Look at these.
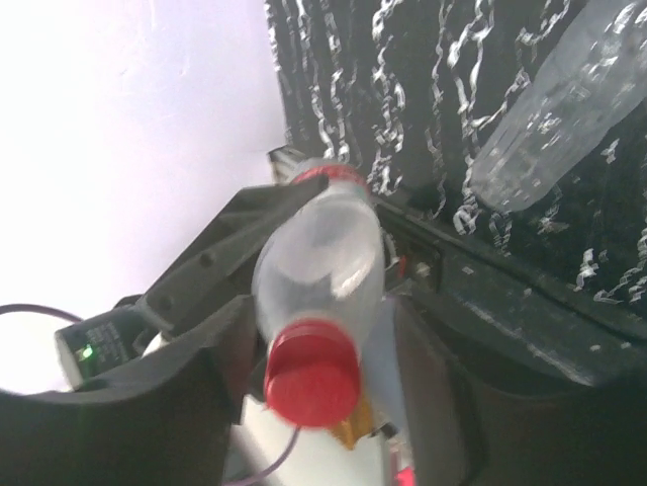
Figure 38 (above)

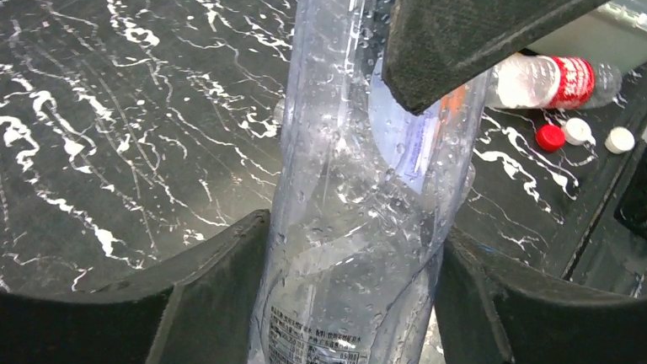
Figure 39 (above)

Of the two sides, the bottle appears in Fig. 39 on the right.
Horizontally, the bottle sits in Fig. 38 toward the right.
